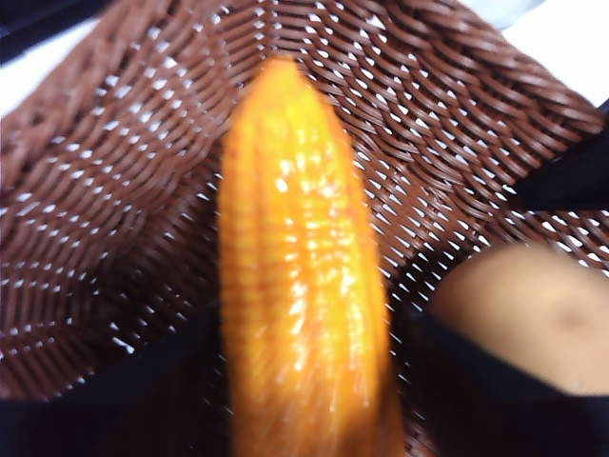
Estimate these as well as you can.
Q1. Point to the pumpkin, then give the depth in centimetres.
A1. Pumpkin not visible

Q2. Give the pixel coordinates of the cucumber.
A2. No cucumber visible

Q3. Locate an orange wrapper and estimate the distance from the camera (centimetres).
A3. Not in frame

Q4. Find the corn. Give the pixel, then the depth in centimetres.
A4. (300, 287), 9.9 cm

